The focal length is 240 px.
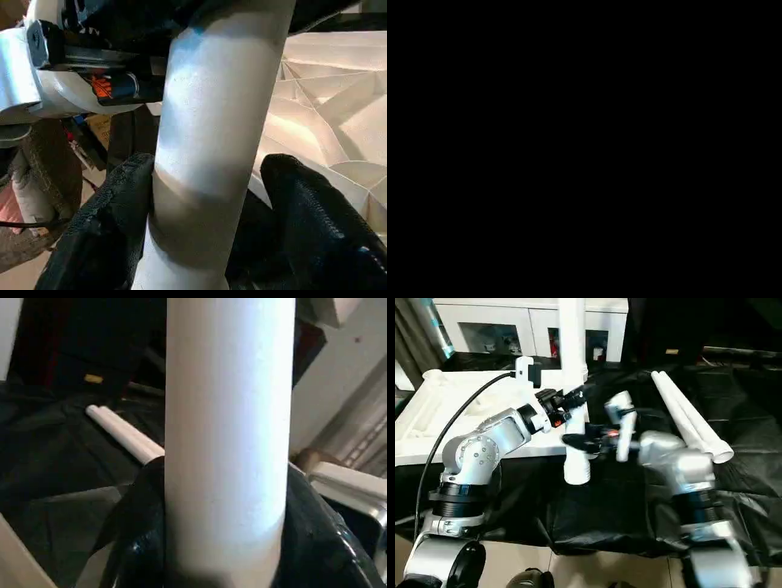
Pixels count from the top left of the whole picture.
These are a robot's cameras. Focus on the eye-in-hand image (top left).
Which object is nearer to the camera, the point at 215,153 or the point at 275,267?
the point at 215,153

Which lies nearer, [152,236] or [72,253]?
[72,253]

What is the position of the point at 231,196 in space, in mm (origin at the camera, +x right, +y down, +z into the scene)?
(14, 18, 90)

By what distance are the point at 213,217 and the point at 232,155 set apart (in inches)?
1.02

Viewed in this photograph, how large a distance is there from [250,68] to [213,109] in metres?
0.02

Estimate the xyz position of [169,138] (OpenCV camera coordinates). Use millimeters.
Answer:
(-9, -4, 88)

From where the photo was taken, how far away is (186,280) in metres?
0.10

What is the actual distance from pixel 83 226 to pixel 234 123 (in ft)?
0.18

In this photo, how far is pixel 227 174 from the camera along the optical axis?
8.6 centimetres

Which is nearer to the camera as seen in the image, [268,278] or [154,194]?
[154,194]

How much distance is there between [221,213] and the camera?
9.1cm

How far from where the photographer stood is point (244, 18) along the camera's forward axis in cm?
7.0

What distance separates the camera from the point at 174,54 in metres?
0.08

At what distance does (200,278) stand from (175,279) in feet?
0.04

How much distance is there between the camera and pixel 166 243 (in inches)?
3.78

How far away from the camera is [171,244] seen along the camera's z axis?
95 millimetres

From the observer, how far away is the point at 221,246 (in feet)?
0.32
